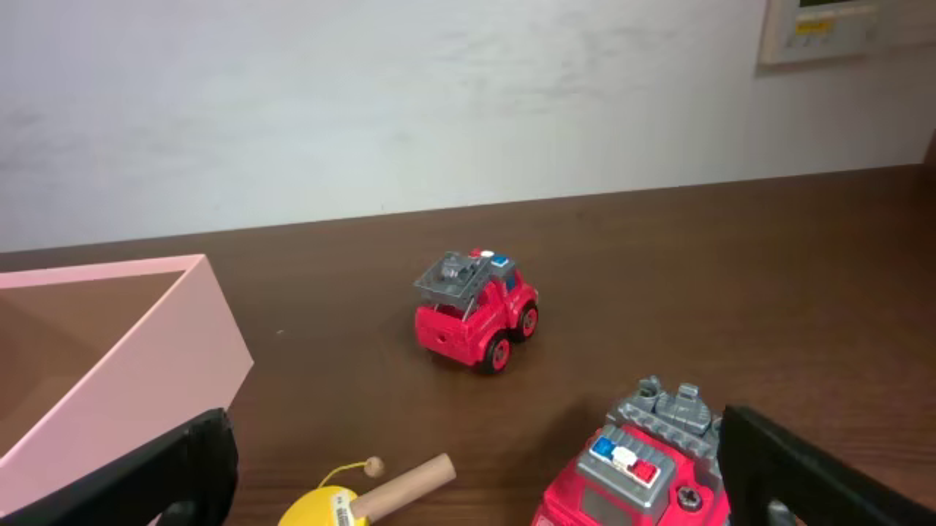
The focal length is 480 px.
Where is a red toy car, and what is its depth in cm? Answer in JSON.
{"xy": [478, 314], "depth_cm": 32.6}
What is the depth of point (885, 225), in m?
0.47
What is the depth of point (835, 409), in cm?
28.6
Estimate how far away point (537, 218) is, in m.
0.56
